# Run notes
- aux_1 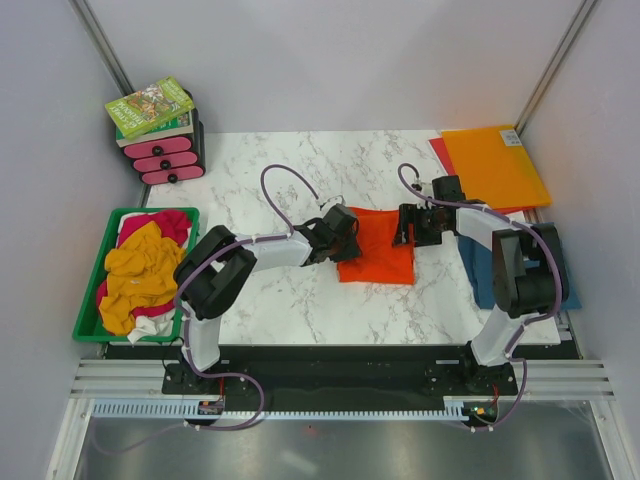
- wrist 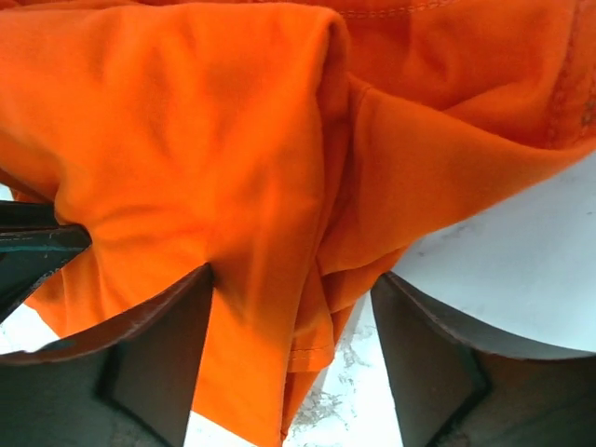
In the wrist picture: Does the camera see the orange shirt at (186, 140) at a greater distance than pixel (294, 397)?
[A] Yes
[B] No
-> [B]
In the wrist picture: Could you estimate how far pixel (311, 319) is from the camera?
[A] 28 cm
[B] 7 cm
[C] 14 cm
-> [C]
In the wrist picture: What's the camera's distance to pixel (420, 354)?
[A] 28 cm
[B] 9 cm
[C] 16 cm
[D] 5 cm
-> [B]
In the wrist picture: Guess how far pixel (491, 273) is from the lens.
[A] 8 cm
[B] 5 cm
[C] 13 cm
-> [C]
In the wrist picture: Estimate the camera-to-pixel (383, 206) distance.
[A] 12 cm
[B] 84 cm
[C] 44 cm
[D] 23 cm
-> [A]
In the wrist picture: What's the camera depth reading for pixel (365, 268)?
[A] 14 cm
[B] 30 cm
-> [A]
